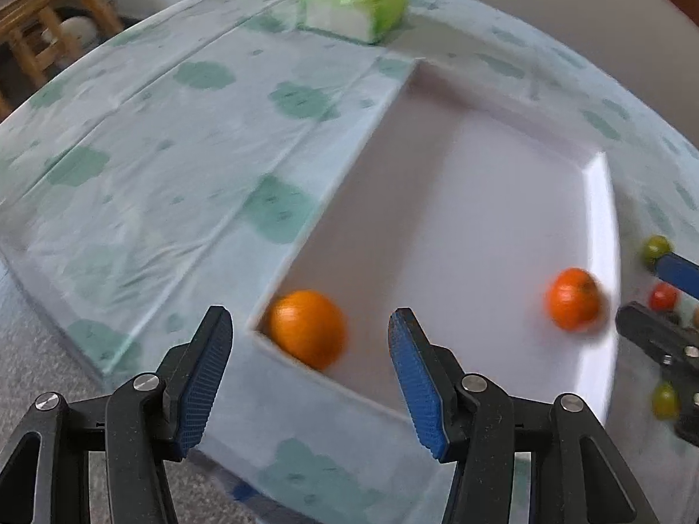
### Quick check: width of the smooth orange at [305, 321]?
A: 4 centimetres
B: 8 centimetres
A

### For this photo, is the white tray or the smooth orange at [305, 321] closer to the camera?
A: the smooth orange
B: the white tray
A

